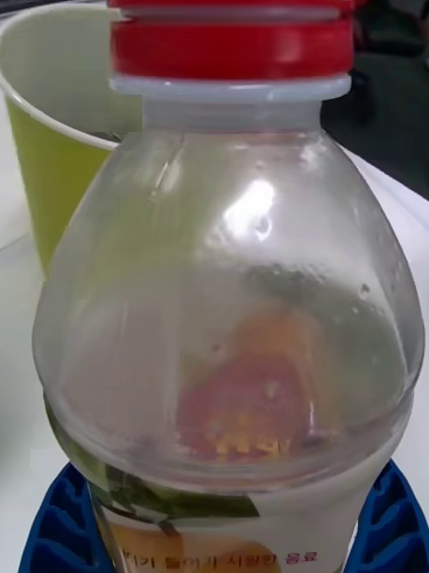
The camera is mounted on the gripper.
What is the distance between the camera and the spot at 426,151?
A) 2.59 m B) 4.76 m
A
How far from the camera would you say the spot at 40,479 is?
A) 0.64 m B) 0.21 m C) 0.37 m
C
If you stretched a string from the spot at 40,479 straight to the spot at 26,149, how long would it be?
A) 0.25 m B) 0.17 m
A
Please estimate how far the spot at 368,85 lies from the spot at 364,90.
A) 0.06 m B) 0.16 m C) 0.04 m D) 0.10 m
D
Which one is deeper in the image, the spot at 368,85 or the spot at 26,149?
A) the spot at 368,85 B) the spot at 26,149
A
Work out whether the spot at 65,162 or the spot at 414,64 is the more distant one.
A) the spot at 65,162 B) the spot at 414,64
B
